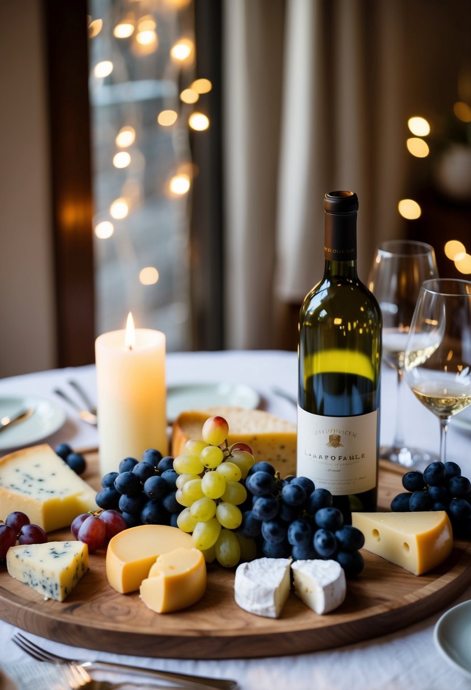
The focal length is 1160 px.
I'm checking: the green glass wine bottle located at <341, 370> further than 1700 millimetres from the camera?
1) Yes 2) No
2
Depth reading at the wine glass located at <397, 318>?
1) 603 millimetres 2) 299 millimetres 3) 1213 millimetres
3
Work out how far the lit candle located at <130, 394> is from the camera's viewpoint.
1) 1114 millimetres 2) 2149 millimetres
1
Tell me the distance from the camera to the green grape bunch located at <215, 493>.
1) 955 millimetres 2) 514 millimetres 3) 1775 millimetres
1
